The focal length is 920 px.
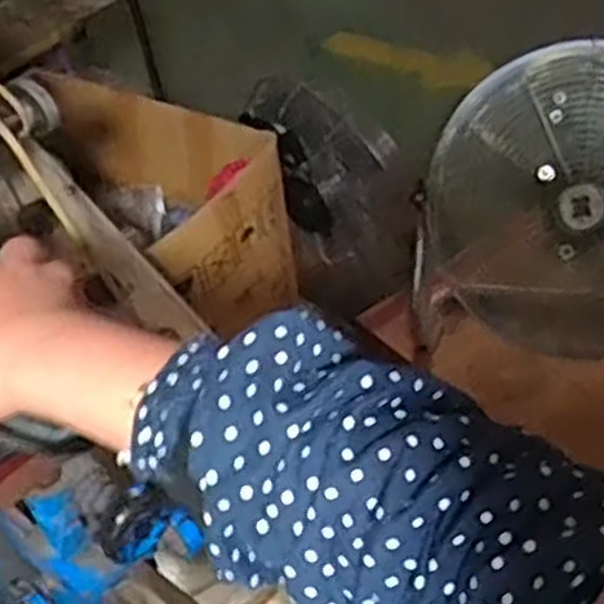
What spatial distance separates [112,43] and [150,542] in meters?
1.707

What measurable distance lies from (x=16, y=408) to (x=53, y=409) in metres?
0.020

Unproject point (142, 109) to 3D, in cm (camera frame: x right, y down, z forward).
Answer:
(-24.3, -29.4, 148.8)

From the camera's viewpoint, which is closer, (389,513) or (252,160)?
(389,513)

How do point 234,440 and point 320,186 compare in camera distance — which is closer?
point 234,440

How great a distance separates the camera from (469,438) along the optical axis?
38.0 cm

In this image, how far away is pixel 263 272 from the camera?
145.9 centimetres

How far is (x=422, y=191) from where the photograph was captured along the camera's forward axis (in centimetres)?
156.5

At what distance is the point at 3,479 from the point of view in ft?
1.860

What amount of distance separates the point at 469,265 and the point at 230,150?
45.7cm

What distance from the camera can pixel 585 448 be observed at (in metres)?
1.720

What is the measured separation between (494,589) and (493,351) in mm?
1392

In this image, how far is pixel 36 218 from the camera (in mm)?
1017

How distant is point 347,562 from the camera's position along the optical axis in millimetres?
377

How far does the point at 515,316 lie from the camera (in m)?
1.665

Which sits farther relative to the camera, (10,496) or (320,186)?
(320,186)

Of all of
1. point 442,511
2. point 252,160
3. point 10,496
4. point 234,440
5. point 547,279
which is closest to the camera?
point 442,511

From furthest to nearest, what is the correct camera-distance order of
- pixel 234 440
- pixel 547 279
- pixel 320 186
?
1. pixel 320 186
2. pixel 547 279
3. pixel 234 440

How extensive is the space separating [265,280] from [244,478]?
1.079 m

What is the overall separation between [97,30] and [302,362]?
185.0 centimetres

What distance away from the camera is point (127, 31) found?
2.107m

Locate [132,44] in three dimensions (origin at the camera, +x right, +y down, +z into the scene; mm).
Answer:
(-365, -556, 2119)

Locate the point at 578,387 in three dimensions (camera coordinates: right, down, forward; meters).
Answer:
(0.519, 0.160, 1.679)
